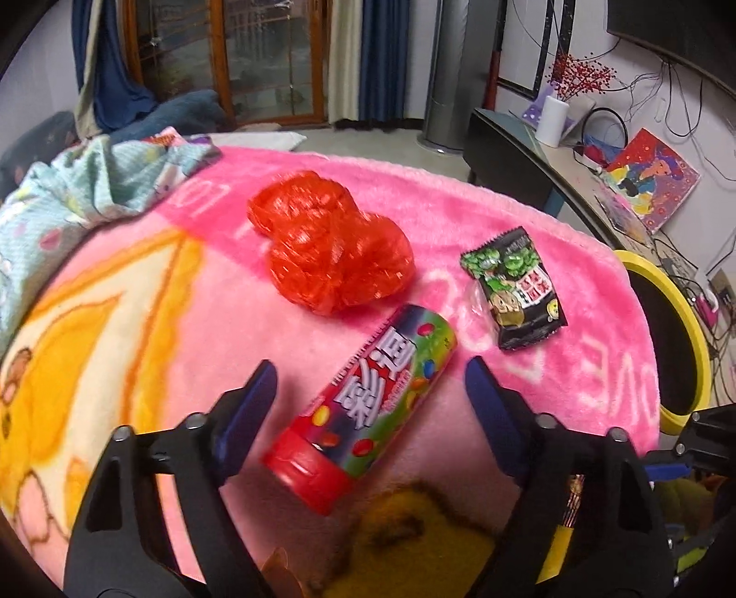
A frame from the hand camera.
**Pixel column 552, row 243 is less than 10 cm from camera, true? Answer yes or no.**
No

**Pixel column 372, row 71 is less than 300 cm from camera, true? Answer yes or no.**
Yes

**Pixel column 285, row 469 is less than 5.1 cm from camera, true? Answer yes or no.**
No

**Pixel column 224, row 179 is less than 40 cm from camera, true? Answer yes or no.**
Yes

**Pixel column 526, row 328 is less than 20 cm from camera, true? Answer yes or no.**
Yes

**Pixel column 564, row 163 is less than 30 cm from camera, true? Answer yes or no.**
No

